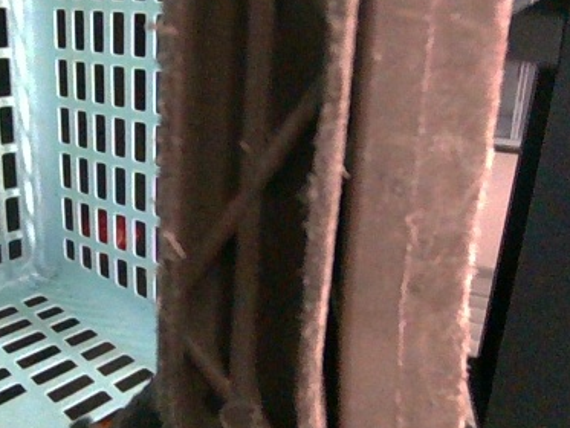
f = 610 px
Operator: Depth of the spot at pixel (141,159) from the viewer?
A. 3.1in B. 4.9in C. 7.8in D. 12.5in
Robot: D
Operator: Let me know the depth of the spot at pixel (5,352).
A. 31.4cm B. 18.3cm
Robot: A
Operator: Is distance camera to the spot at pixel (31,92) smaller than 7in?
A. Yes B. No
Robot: B
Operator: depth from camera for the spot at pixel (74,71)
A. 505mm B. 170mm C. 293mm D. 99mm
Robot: C
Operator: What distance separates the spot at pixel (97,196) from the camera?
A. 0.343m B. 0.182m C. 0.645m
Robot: A
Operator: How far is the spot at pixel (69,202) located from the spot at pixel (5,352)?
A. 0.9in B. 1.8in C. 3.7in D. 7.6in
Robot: C
